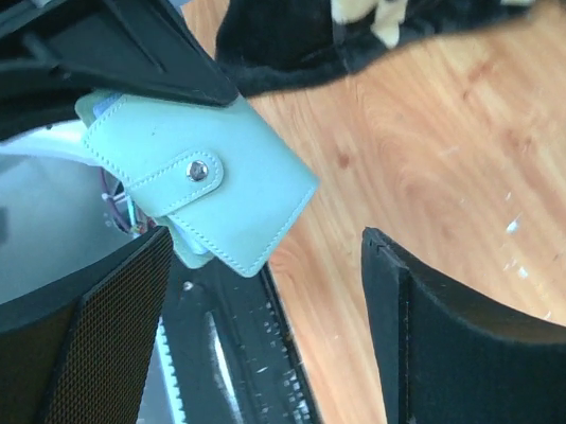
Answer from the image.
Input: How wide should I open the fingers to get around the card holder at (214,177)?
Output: Around 3.9 inches
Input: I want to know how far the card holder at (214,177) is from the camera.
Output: Around 8.4 inches
